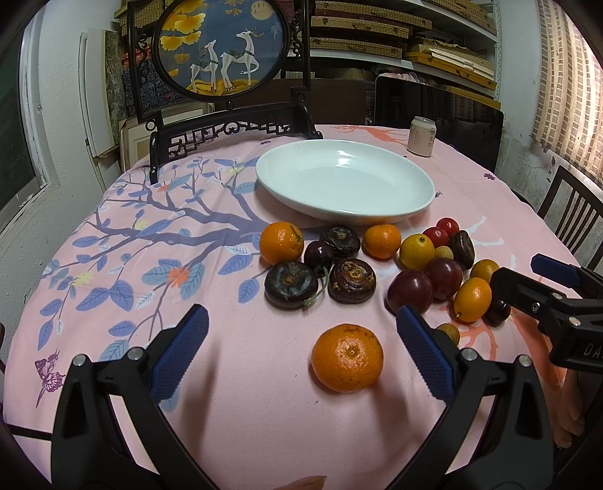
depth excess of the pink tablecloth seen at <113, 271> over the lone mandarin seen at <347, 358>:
3.3 inches
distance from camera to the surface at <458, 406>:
1.6 inches
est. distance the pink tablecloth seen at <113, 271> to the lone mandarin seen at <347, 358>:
10.2 inches
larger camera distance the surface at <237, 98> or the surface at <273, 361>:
The surface at <237, 98>
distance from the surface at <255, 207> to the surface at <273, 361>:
7.5 inches
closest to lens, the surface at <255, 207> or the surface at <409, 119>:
The surface at <255, 207>
